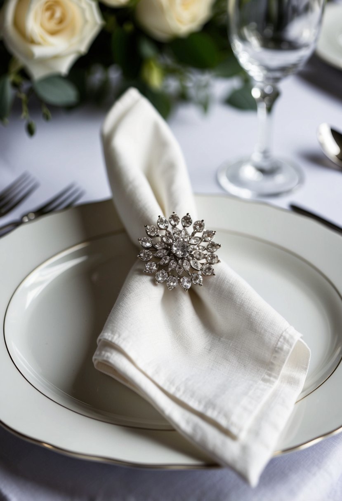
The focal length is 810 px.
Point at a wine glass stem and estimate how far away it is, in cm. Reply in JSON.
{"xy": [263, 124], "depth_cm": 66.2}
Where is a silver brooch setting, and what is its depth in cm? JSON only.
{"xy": [178, 251], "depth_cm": 51.7}
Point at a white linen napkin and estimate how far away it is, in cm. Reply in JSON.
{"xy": [198, 326], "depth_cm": 50.2}
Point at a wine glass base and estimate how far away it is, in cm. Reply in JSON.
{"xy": [259, 178], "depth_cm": 65.9}
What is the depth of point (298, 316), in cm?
51.9
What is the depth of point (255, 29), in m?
0.620
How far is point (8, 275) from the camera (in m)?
0.536
